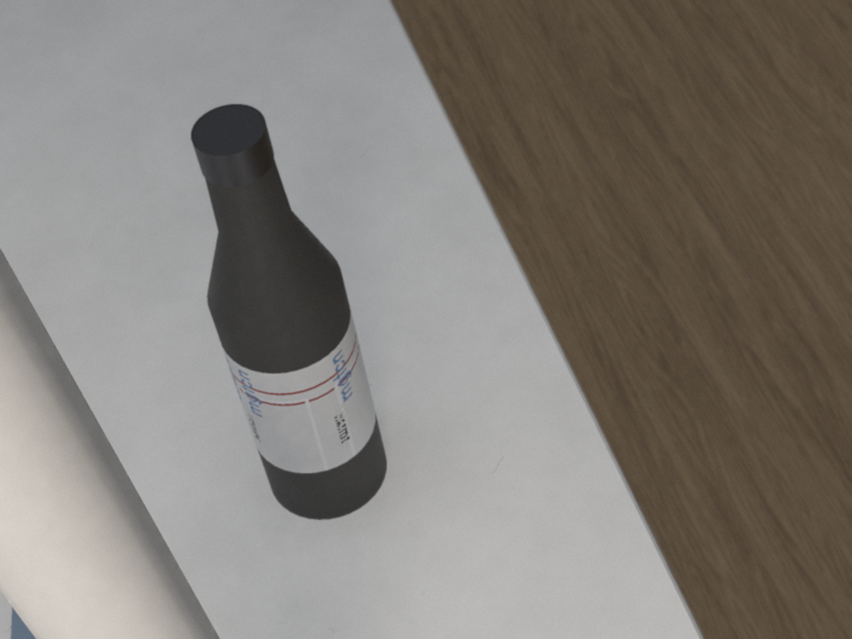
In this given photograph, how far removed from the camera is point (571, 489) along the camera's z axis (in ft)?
2.491

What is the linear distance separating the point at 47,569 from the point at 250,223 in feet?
0.857

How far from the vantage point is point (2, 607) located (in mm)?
755

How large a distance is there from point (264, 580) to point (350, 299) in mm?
180

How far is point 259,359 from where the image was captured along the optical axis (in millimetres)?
673

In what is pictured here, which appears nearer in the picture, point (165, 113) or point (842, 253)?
point (165, 113)

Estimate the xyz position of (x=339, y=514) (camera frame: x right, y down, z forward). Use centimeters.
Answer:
(-4.2, 9.5, 76.3)

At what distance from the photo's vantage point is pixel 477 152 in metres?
2.244

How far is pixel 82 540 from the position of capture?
389mm

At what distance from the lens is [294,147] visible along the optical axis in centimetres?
94.5

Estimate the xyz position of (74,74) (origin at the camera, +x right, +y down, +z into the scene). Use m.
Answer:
(-0.229, -0.159, 1.017)

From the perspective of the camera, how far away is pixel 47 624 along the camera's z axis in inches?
16.24

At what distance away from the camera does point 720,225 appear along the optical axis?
6.867 ft

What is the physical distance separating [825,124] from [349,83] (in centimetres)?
136.7

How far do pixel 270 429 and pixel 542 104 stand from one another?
1.640 m

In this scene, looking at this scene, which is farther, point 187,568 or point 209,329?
point 209,329

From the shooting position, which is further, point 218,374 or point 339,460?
point 218,374

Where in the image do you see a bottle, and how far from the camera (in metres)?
(286, 327), 0.660 metres
